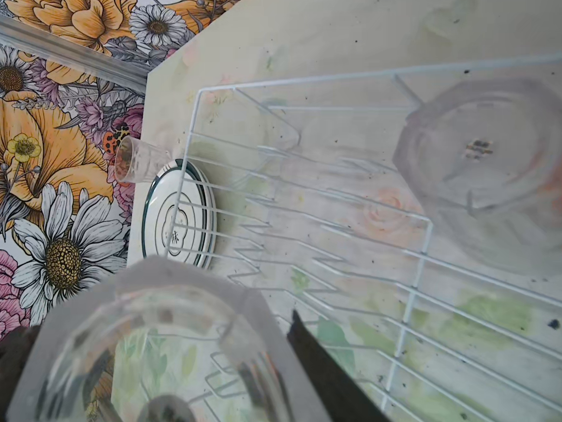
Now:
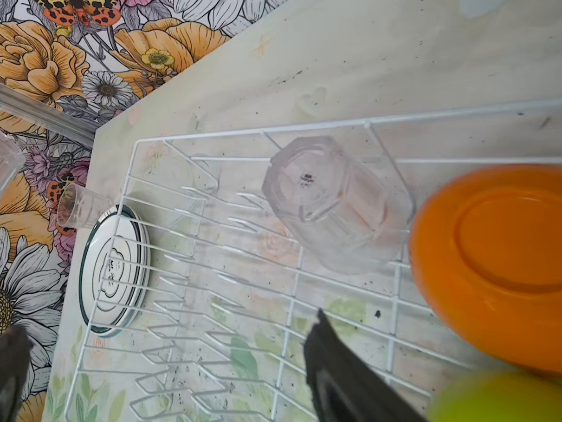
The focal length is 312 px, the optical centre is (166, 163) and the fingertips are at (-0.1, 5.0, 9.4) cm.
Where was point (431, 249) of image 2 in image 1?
out of view
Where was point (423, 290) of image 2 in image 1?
out of view
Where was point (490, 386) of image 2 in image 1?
out of view
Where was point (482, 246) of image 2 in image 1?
out of view
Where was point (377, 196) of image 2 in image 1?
out of view
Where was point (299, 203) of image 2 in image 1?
[466, 187]
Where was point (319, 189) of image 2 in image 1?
[506, 166]
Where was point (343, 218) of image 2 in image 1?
[546, 210]
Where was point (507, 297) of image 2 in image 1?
out of view
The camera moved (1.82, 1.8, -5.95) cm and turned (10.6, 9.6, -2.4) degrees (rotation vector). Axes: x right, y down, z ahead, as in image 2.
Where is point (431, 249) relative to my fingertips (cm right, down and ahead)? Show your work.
Match in image 1: out of view, so can't triangulate
Depth by eye ≈ 19.9 cm
Right of the camera ≈ 17.0 cm
Down from the camera ≈ 5.1 cm
From the fingertips = (right, down, depth) - fingertips = (17.0, 5.1, 19.9) - (-0.1, 5.0, 9.4) = (17.1, 0.1, 10.5) cm
Between the fingers? no
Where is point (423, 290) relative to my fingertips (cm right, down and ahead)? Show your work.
Match in image 1: out of view, so can't triangulate
Depth by eye ≈ 21.6 cm
Right of the camera ≈ 17.9 cm
Down from the camera ≈ 8.2 cm
From the fingertips = (right, down, depth) - fingertips = (17.9, 8.2, 21.6) - (-0.1, 5.0, 9.4) = (18.0, 3.2, 12.2) cm
Between the fingers? no
